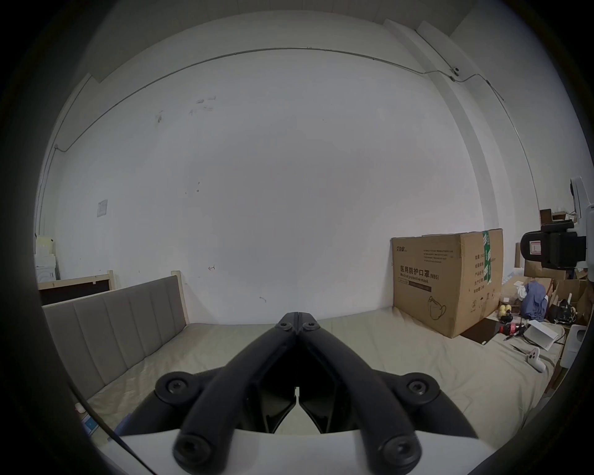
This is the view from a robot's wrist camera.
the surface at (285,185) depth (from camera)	1.118 m
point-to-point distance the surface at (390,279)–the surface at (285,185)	0.992 m
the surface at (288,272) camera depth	1.094 m
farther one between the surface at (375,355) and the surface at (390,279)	the surface at (390,279)
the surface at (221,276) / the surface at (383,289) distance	1.127 m
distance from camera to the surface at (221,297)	1.061 m
